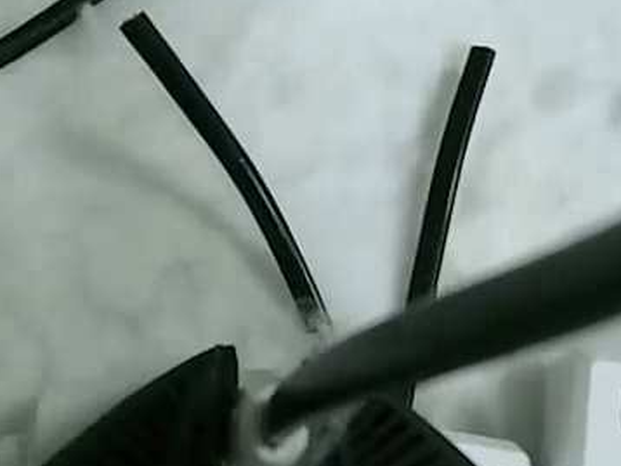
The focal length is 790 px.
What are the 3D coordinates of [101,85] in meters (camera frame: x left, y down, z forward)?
(0.045, -0.032, 0.169)

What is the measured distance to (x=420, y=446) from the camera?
0.349 feet

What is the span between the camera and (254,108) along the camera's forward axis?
16.6 centimetres

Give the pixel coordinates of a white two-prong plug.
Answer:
[266,439]

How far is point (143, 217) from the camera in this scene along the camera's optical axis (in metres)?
0.161

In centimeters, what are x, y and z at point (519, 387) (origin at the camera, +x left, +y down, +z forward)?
(-3.9, 2.9, 15.0)

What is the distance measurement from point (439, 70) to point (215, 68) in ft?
0.155

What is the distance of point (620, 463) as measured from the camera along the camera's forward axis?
128 mm

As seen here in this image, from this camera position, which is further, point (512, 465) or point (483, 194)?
point (483, 194)

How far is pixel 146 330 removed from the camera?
155 millimetres

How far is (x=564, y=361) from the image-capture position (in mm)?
138

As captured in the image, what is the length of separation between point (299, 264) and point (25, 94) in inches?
2.82

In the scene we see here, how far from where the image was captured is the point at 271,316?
0.507ft

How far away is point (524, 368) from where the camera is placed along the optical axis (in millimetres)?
151

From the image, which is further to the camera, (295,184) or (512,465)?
(295,184)

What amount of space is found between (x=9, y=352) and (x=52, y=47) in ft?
0.220

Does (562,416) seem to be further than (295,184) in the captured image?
No

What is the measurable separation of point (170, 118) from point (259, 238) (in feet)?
0.107
